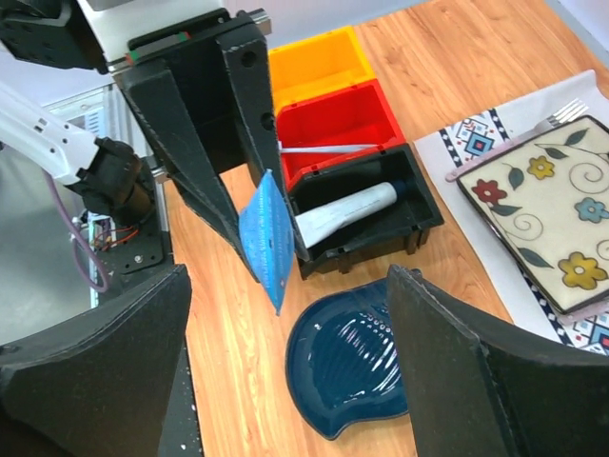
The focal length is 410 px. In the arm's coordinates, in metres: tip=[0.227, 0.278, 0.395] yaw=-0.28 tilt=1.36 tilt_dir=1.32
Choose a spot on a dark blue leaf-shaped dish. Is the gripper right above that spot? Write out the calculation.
Dark blue leaf-shaped dish: pixel (344, 378)
Going straight down, the gripper lands at: (272, 275)
Offset right in the image ~ 0.018 m
Offset up in the image ~ 0.009 m, ignoring height (the point only appears below the landing spot because of the viewpoint)
Image right, in the arm's axes = (cos(yaw), sin(yaw)) = (cos(-0.28), sin(-0.28)) = (0.961, -0.276)
Image up, in the arm's axes = (-sin(yaw), cos(yaw)) = (0.276, 0.961)
Move = offset right * image right + offset up * image up = 0.018 * (0.961, -0.276) + 0.009 * (0.276, 0.961) = (0.020, 0.004) m
Goal = tip + move = (0.227, 0.278) + (0.020, 0.004) = (0.247, 0.282) m
Length of the move = sqrt(0.020**2 + 0.004**2) = 0.02040 m
Lined up (within 0.02 m)? 0.02040 >= 0.02, so no
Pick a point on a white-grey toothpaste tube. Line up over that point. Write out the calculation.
White-grey toothpaste tube: pixel (327, 218)
Going straight down, the gripper lands at: (272, 275)
Offset right in the image ~ 0.008 m
Offset up in the image ~ 0.201 m
Image right, in the arm's axes = (cos(yaw), sin(yaw)) = (cos(-0.28), sin(-0.28)) = (0.961, -0.276)
Image up, in the arm's axes = (-sin(yaw), cos(yaw)) = (0.276, 0.961)
Move = offset right * image right + offset up * image up = 0.008 * (0.961, -0.276) + 0.201 * (0.276, 0.961) = (0.063, 0.191) m
Goal = tip + move = (0.227, 0.278) + (0.063, 0.191) = (0.290, 0.469) m
Length of the move = sqrt(0.063**2 + 0.191**2) = 0.201 m
Lined up before the move (within 0.02 m)? 0.201 >= 0.02, so no
